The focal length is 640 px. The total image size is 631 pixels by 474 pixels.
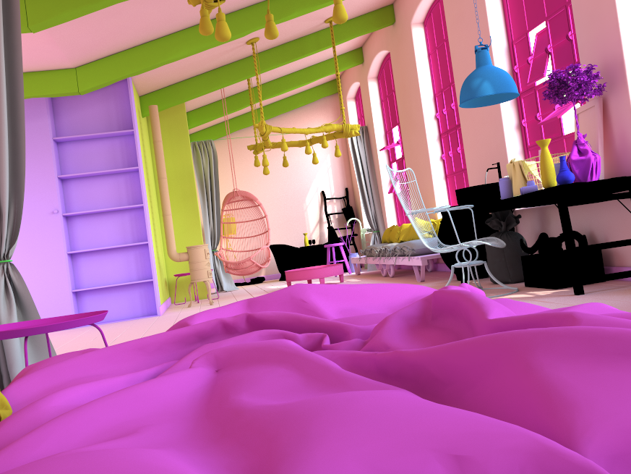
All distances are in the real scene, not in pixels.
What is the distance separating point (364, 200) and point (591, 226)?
22.1ft

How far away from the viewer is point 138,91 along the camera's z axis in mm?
8908

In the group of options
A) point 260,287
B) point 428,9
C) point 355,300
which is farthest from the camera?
point 260,287

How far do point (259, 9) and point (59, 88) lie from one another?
2.44 meters

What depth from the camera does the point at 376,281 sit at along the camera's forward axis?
8.97 m

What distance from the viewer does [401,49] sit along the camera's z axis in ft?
32.0

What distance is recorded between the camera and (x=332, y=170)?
13913mm

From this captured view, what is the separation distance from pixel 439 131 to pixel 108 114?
4.56m

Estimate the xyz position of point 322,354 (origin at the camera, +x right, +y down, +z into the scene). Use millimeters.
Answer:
(13, 241, 1322)

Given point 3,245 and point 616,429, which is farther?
point 3,245

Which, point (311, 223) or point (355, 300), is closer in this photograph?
point (355, 300)

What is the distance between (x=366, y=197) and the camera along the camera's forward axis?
39.4 feet

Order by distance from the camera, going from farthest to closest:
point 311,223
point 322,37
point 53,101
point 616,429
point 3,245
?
point 311,223
point 322,37
point 53,101
point 3,245
point 616,429

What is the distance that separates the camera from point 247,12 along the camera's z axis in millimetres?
7421

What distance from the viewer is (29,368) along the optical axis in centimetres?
180

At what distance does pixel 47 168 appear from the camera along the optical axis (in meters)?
7.74

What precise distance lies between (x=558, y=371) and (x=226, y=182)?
12925mm

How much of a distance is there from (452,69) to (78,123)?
4916 millimetres

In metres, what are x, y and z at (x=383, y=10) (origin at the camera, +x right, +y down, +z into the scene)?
(1.04, -3.47, 9.81)

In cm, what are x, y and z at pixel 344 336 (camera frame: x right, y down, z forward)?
(7, 24, 153)

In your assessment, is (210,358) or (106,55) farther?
(106,55)

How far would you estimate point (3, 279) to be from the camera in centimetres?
333

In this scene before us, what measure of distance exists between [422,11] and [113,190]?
491cm
